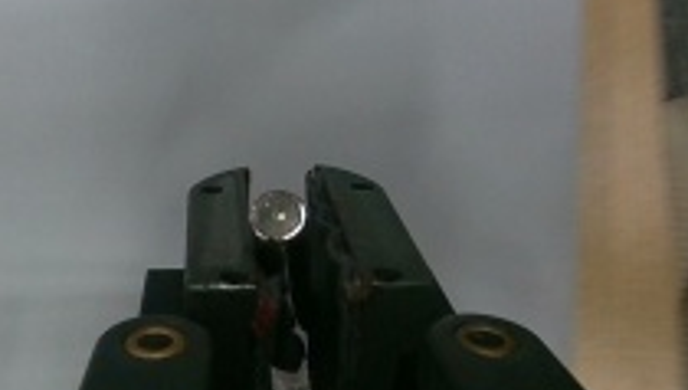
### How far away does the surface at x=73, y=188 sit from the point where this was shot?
6.9 inches.

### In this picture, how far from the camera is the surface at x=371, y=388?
3.1 inches.

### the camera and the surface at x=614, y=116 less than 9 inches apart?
Yes.

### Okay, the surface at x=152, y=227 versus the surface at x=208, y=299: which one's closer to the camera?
The surface at x=208, y=299.

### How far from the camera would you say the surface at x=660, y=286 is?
6.3 inches.

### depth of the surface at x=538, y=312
5.8 inches.

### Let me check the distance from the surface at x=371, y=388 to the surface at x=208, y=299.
0.8 inches.

